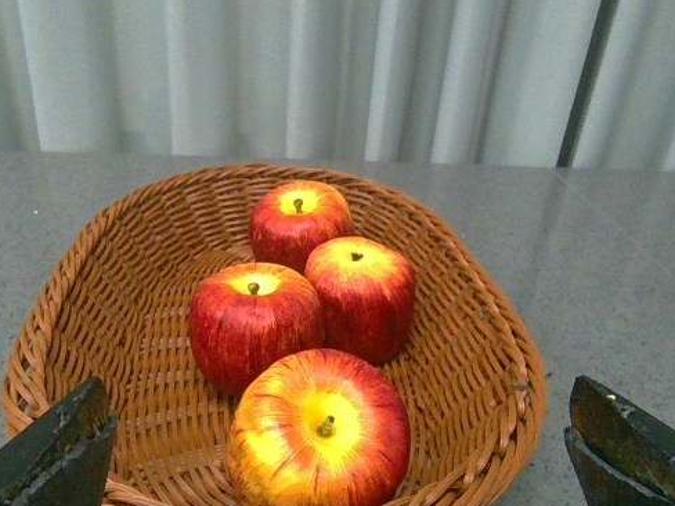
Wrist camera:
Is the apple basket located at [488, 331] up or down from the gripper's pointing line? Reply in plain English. To aim directly at the apple basket located at [488, 331], the end effector must shift, in its own frame, down.
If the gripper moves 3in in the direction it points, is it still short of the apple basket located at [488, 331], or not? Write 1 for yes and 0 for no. 1
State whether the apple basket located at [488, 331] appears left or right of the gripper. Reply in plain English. With respect to the fingers, the apple basket located at [488, 331] is located on the right.
